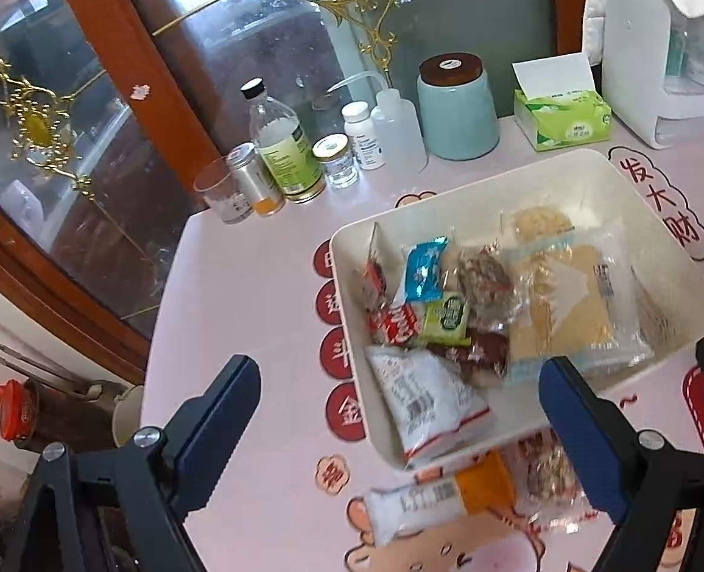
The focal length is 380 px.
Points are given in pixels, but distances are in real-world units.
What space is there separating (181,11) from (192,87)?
0.126 m

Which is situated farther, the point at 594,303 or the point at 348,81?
the point at 348,81

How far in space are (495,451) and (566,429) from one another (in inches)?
9.40

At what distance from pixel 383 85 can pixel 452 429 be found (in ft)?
1.594

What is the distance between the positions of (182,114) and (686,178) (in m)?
0.762

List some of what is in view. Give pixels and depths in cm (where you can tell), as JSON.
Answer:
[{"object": "large clear cracker bag", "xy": [569, 309]}, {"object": "teal canister", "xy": [459, 108], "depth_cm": 43.6}, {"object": "clear-wrapped nut snack", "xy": [550, 474]}, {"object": "green tissue box", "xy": [563, 114], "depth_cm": 41.6}, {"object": "cream tray", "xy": [605, 175], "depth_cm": 32.6}, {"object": "white cloth-covered appliance", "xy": [672, 53]}]

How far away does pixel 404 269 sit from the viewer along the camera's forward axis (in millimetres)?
414

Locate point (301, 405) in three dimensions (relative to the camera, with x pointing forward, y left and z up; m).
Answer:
(0.385, 0.056, -0.127)

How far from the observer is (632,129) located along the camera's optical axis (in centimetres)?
41.6

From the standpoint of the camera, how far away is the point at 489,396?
0.322m

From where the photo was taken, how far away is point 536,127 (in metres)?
0.435

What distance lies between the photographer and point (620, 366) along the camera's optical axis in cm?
24.5

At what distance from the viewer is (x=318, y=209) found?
546mm

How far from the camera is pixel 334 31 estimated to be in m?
0.443

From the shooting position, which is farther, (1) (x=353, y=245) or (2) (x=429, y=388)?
(1) (x=353, y=245)

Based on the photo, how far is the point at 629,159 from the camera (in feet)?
1.335

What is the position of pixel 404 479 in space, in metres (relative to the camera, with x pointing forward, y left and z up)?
(0.310, -0.043, -0.178)

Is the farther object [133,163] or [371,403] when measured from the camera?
[133,163]
